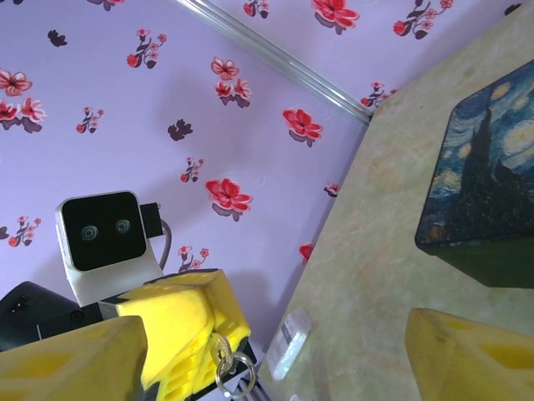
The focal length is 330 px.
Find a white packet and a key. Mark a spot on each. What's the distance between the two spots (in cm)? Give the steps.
White packet: at (288, 342), depth ≈ 55.8 cm
Key: at (219, 349), depth ≈ 13.5 cm
Gap across the image ≈ 19.0 cm
Depth gap = 55.8 - 13.5 = 42.3 cm
Distance = sqrt(gap across the image^2 + depth gap^2) = sqrt(19.0^2 + 42.3^2) = 46.4 cm
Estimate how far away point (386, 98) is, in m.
0.803
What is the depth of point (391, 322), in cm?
39.7
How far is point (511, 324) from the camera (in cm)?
27.0
